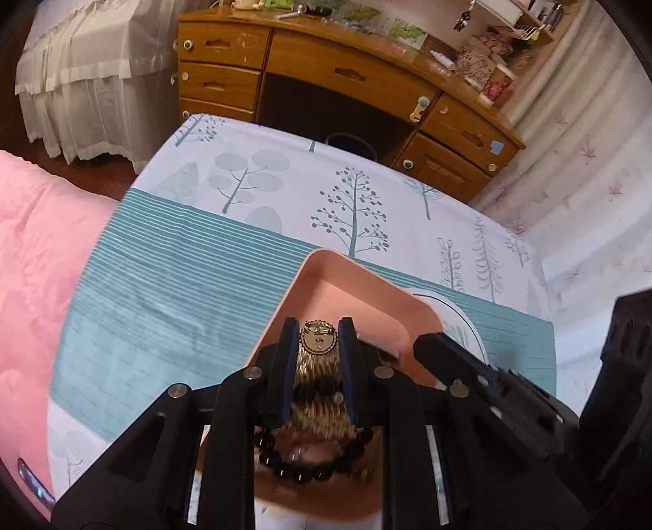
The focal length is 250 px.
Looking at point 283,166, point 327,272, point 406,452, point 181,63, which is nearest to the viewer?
point 406,452

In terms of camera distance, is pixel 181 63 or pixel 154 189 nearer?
pixel 154 189

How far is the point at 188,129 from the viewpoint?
0.260m

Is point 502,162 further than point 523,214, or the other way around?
point 502,162

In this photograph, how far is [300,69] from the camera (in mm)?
569

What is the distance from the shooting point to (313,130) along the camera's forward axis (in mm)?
773

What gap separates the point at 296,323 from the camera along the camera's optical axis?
11.5cm

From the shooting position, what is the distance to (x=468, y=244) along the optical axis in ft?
0.987

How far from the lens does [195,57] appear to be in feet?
1.768

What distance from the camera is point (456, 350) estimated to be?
11.8 cm

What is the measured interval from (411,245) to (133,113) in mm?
1016

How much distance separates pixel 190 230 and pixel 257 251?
66 millimetres

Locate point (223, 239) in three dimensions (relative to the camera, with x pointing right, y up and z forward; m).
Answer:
(-0.085, 0.015, 0.209)

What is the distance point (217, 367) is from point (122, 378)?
0.084 metres

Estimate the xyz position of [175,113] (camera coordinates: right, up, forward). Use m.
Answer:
(-0.607, 0.602, 0.802)

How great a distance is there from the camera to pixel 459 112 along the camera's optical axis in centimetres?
55.6

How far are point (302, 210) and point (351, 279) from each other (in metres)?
0.090
